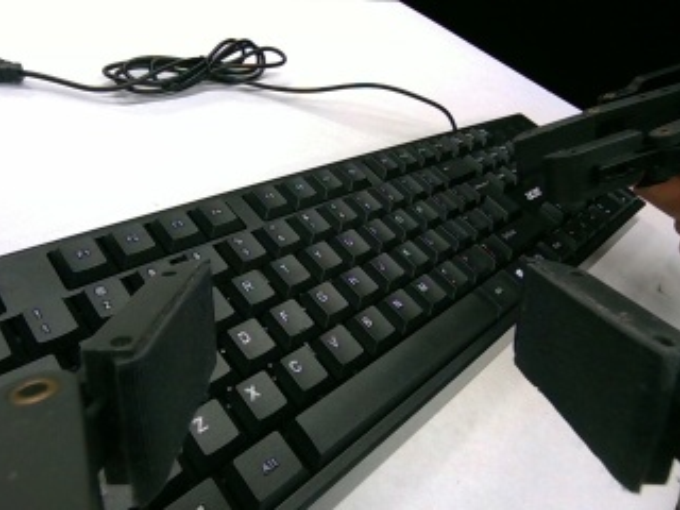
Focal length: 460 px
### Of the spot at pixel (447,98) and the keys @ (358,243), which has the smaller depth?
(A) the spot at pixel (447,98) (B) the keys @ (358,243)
B

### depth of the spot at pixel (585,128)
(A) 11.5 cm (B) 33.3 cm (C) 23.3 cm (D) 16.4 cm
C

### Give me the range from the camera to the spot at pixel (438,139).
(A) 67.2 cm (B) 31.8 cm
B

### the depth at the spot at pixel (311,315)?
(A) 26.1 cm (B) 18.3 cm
B

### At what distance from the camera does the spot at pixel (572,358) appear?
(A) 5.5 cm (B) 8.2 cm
B

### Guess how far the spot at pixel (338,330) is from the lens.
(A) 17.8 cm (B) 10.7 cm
A

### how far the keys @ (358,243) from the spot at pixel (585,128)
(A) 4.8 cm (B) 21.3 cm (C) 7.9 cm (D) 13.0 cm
D

